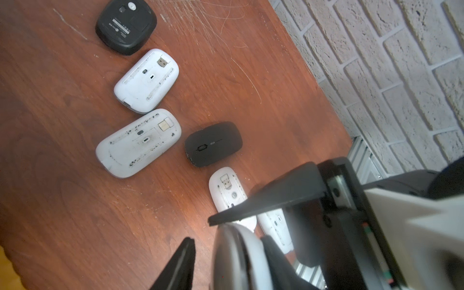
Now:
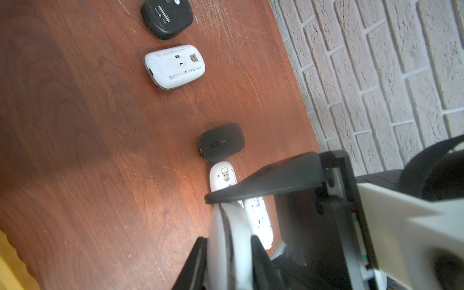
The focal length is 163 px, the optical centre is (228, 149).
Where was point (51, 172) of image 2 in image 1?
[42, 228]
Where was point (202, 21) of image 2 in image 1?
[171, 17]
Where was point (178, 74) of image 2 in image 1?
[154, 90]
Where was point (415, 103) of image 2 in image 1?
[462, 31]
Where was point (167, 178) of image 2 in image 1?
[163, 202]
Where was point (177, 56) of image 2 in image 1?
[145, 71]
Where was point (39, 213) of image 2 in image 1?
[39, 271]
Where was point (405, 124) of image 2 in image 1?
[450, 62]
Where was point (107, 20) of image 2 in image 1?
[64, 55]
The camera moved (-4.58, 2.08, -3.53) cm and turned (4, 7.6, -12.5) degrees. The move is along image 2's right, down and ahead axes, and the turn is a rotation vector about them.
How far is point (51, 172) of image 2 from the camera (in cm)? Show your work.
Match in image 1: (42, 228)
Lens distortion: small
With the camera's turn undone = (42, 228) rotated by (-4, -7.6, 12.5) degrees = (-44, 205)
Shift in x = -44 - 51 = -95 px
Pixels from centre = -44 - 228 = -272 px
Depth = (focal length * move right - pixels from centre * move ahead) / shift = (163 * (-4.58) - (-272) * (-3.53)) / (-95) = (-746.54 - 960.16) / (-95) = -1706.7 / (-95) = 18.0 cm
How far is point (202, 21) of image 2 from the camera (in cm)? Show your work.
Match in image 1: (171, 17)
Lens distortion: small, but non-square pixels can throw off triangulation
Estimated depth ~ 35.4 cm
